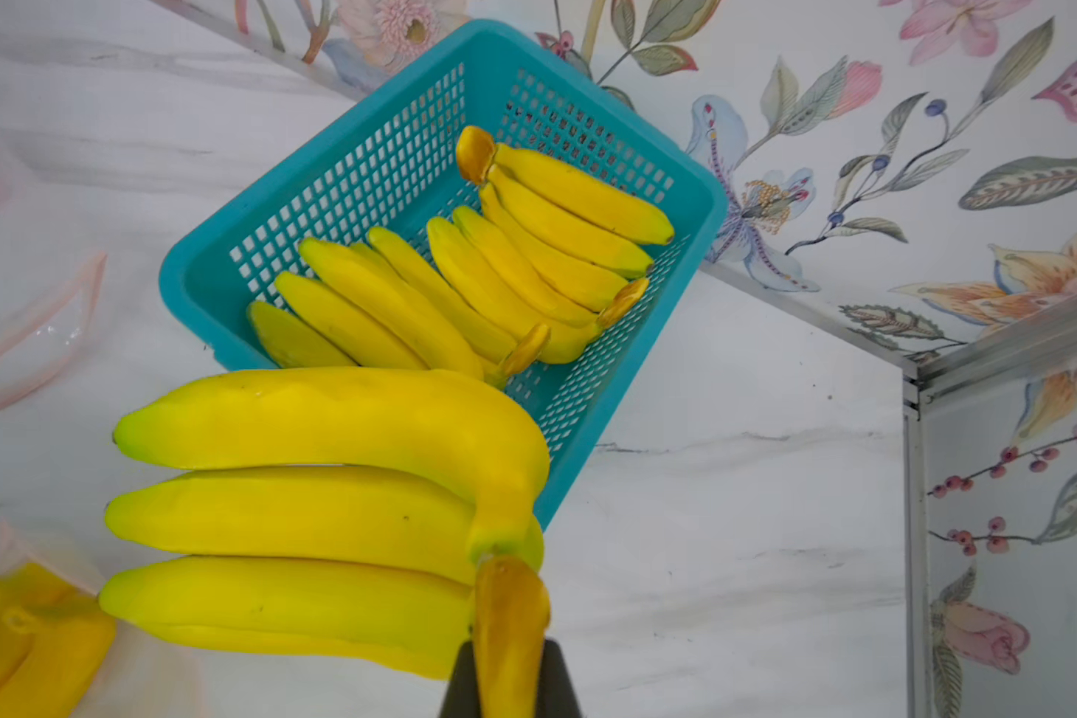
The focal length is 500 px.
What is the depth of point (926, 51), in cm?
34.6
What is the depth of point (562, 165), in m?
0.431
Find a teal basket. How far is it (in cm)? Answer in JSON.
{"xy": [372, 173], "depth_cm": 37.6}
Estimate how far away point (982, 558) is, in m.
0.474
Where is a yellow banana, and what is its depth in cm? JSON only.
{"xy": [352, 330], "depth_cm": 33.4}
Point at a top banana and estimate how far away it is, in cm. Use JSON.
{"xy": [578, 192], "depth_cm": 42.4}
